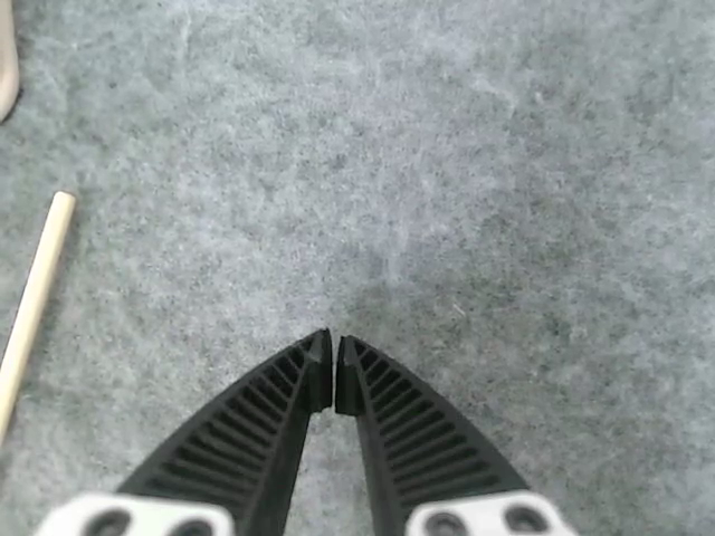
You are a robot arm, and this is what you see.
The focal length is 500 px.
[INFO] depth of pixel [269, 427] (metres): 0.097
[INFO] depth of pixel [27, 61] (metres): 0.169
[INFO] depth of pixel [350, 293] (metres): 0.148
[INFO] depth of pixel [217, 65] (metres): 0.164
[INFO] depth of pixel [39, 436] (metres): 0.149
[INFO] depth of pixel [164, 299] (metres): 0.153
